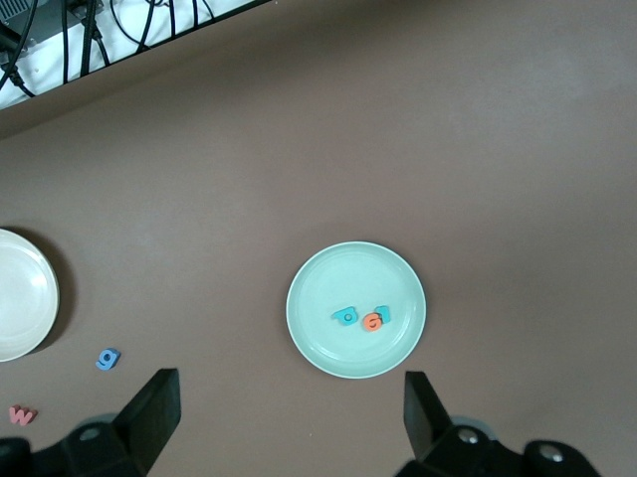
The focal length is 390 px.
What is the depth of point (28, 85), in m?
0.568
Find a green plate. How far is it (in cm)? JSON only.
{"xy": [328, 283], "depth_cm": 56.7}
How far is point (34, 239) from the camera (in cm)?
57.7
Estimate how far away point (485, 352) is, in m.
0.574
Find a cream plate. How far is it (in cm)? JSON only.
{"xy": [20, 294], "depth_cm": 57.5}
